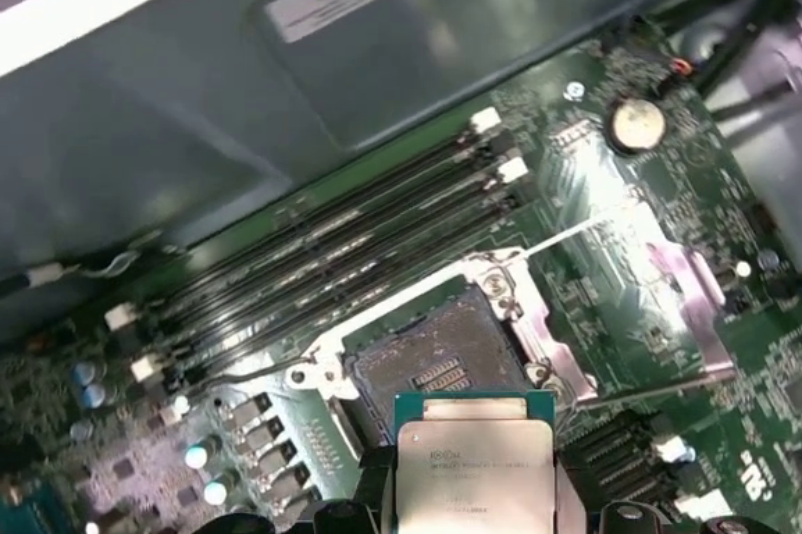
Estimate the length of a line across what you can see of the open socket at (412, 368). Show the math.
Actual span ≈ 5.9 cm
Edge pixels: (358, 389), (505, 333)
Span in pixels = √((505 − 358)² + (389 − 333)²) = 157 px
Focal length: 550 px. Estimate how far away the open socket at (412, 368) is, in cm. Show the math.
Depth = focal length × actual span ÷ span in pixels = 550 × 5.9 ÷ 157 = 20.7 cm
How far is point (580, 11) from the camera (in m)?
0.189
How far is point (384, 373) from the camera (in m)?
0.207
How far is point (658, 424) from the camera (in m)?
0.193
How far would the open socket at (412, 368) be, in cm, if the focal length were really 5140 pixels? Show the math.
Depth = focal length × actual span ÷ span in pixels = 5140 × 5.9 ÷ 157 = 193.2 cm
